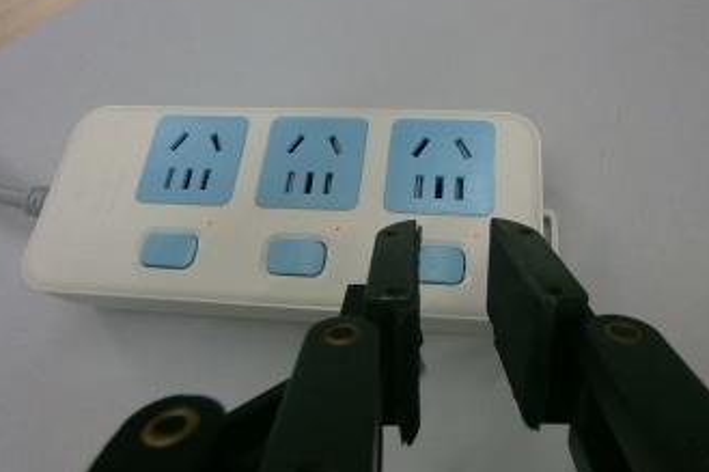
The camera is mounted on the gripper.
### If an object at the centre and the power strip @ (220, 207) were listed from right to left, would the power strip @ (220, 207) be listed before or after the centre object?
after

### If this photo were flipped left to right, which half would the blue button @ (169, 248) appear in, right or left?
right

